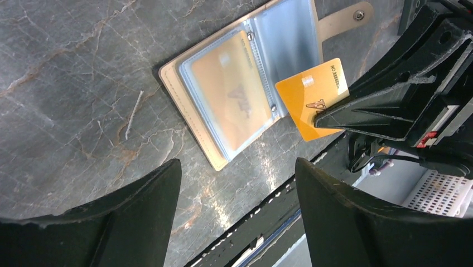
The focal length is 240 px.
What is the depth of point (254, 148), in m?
0.24
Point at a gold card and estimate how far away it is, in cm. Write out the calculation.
Pixel: (309, 92)
Edges: (290, 114), (348, 90)
Size in the image = sqrt((348 - 290)^2 + (114 - 90)^2) = 63 px
True size ≈ 5.3 cm
Distance from the camera = focal length * true size / size in the image = 240 * 5.3 / 63 = 20.2 cm
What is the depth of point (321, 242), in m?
0.10
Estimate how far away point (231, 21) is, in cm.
18.2
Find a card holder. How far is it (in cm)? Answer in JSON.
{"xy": [287, 41], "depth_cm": 20.7}
